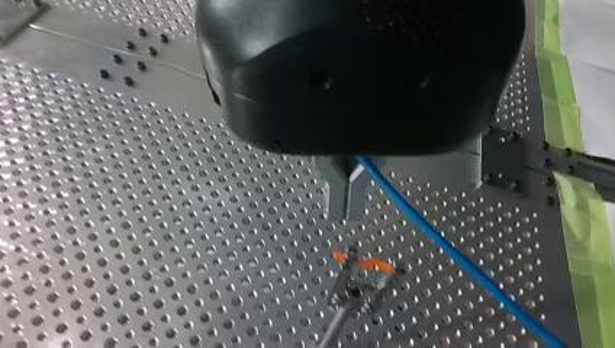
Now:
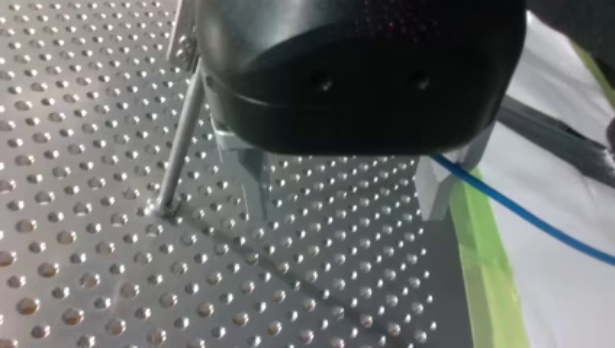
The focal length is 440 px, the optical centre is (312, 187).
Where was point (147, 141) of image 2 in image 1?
[307, 294]
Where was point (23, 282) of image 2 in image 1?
out of view
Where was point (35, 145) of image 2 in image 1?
[235, 310]
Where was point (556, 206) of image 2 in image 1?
out of view
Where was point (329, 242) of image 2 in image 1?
out of view
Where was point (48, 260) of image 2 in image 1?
out of view
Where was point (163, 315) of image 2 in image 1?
out of view
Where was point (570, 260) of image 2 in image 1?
out of view
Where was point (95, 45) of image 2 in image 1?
[265, 205]
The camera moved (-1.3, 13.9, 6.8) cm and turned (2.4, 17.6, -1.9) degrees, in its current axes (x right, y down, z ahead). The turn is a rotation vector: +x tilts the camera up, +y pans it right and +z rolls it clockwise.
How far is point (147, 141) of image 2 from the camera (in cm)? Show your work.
Match in image 1: (307, 294)
Lens distortion: small
Corrected for the turn = (307, 294) rotated by (-2.4, -17.6, 1.9) degrees = (162, 318)
Shift in y = 318 - 141 = 177 px
Pixels from centre = 318 - 187 = 131 px
Depth = (focal length * move down - pixels from centre * move ahead) / shift = (440 * 13.9 - 131 * 6.8) / 177 = (6116 - 890.8) / 177 = 5225.2 / 177 = 29.5 cm
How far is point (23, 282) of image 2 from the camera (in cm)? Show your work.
Match in image 1: out of view, so can't triangulate
Depth ~ 21.3 cm
